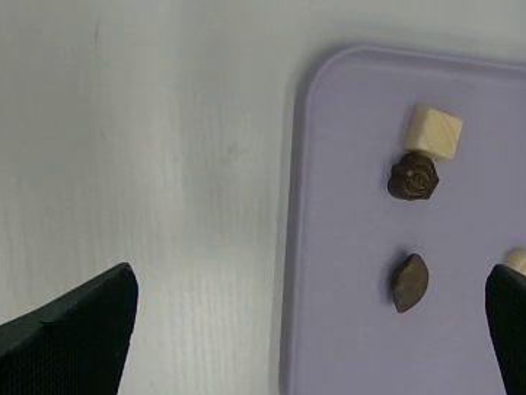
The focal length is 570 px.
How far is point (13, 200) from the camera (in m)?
0.264
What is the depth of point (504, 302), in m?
0.137
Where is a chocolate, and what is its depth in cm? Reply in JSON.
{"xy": [414, 180], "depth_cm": 30.7}
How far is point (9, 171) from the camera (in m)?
0.263
